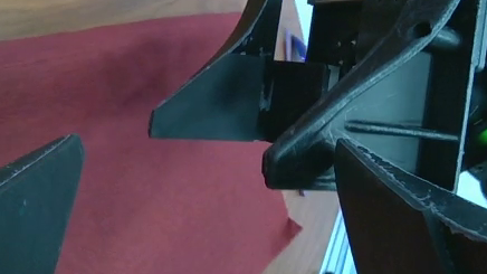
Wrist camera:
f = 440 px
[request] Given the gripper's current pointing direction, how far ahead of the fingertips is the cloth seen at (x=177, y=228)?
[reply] Approx. 4.4 cm.
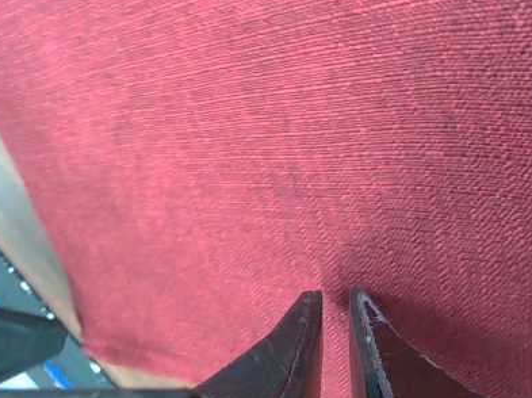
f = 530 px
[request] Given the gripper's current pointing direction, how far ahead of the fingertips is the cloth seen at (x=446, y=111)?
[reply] Approx. 1.0 cm.
